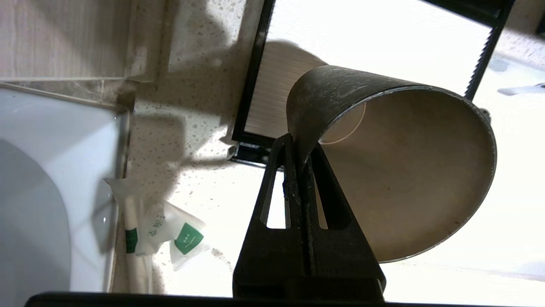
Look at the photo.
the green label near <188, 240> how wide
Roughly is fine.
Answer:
3 centimeters
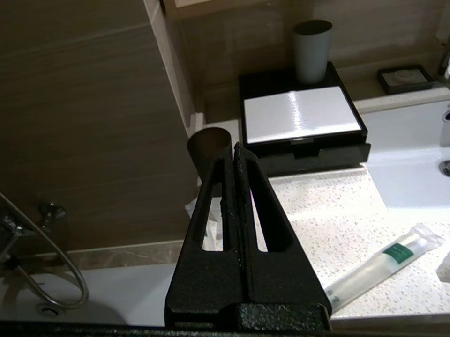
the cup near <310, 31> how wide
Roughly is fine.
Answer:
7 centimeters
